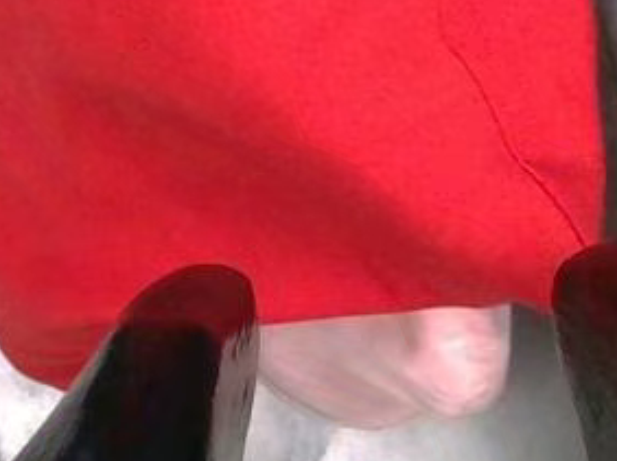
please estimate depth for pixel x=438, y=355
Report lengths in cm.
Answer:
Maybe 29.2 cm.
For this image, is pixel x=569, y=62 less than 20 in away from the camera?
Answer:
Yes.
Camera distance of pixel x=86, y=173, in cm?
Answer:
I'd say 25.4 cm.
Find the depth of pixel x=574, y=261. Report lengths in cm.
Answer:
Close to 10.1 cm.
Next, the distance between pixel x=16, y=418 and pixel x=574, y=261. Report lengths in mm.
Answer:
~608 mm
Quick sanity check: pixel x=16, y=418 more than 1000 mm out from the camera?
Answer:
No.
